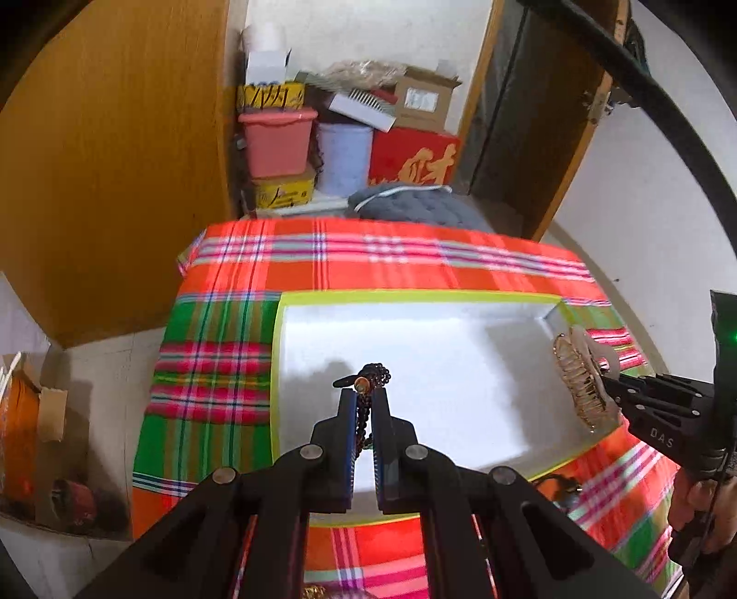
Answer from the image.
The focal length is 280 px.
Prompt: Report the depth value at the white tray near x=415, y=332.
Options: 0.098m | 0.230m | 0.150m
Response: 0.230m

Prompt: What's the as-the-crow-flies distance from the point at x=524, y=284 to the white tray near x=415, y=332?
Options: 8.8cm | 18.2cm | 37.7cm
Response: 18.2cm

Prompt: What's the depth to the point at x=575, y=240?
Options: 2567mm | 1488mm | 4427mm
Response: 1488mm

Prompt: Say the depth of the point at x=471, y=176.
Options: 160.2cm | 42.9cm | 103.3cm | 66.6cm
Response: 160.2cm

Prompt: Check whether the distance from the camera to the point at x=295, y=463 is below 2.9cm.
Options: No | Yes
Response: No

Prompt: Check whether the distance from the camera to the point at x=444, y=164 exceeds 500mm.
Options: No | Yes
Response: Yes

